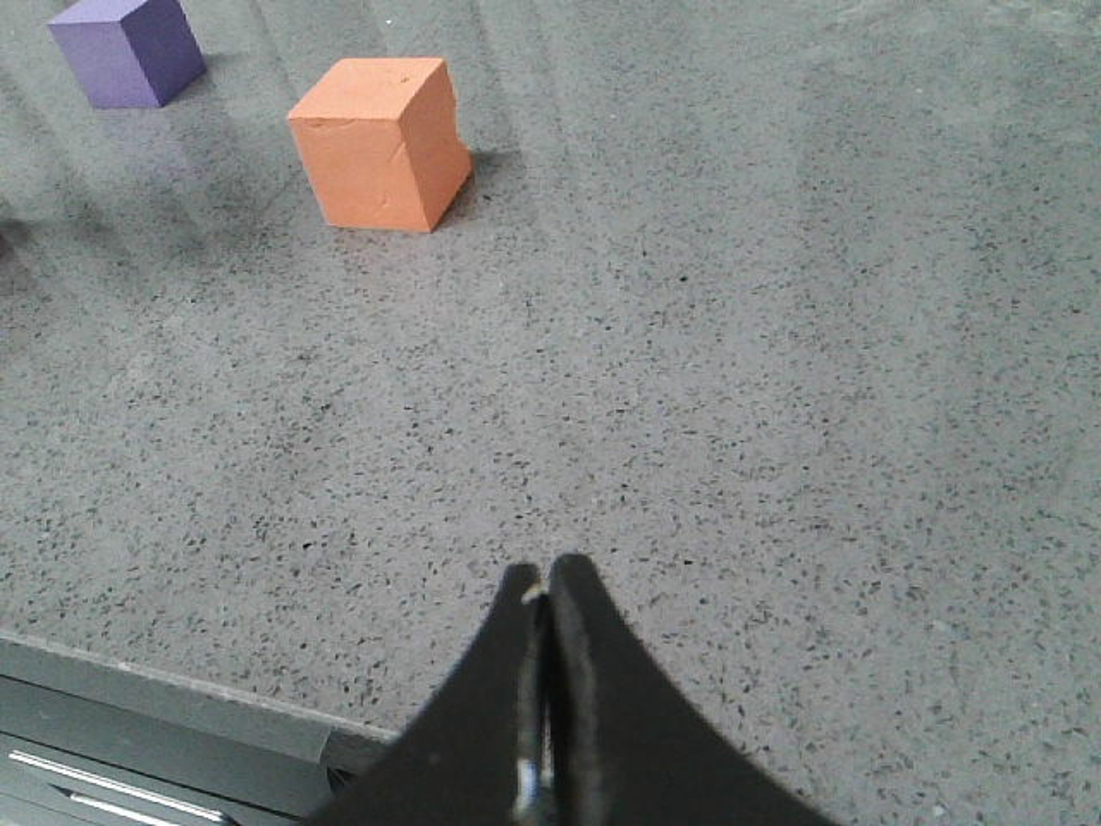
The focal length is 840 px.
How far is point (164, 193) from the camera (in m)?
0.49
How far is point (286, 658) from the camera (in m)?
0.27
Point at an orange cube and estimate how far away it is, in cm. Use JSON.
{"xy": [384, 154], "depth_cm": 40.0}
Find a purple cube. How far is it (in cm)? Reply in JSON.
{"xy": [131, 50], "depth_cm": 55.9}
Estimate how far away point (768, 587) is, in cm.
26.0
